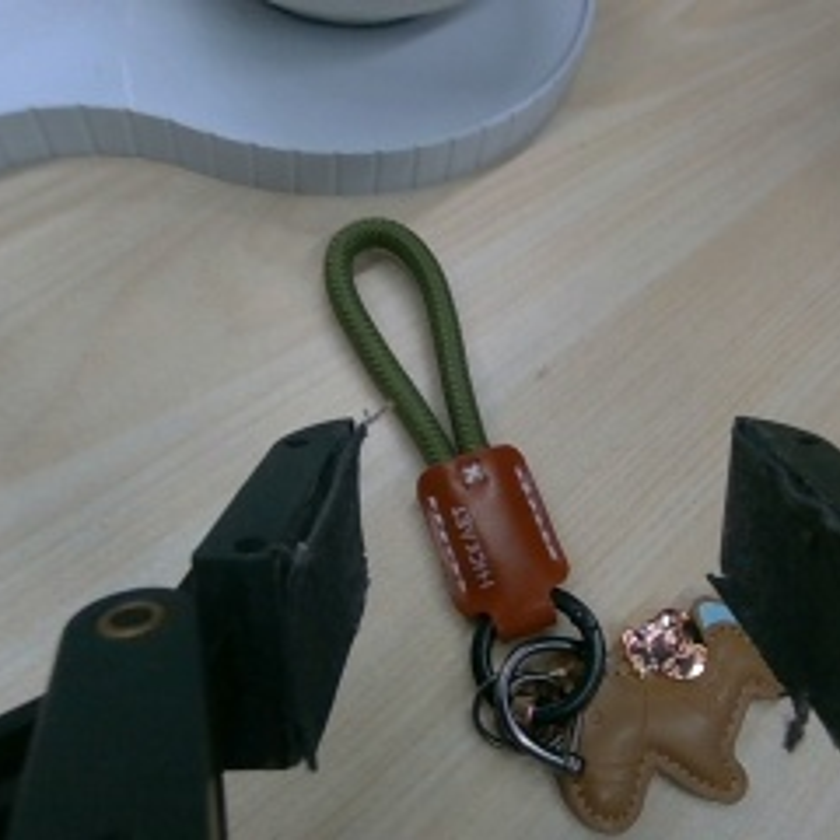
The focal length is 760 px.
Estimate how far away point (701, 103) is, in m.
0.248
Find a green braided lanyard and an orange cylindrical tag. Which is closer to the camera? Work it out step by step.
Green braided lanyard: pixel (376, 236), depth ~ 19.3 cm
Orange cylindrical tag: pixel (505, 561), depth ~ 15.9 cm
Depths: 15.9 < 19.3
Closer: orange cylindrical tag
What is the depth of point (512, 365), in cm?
19.1
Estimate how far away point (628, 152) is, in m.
0.232
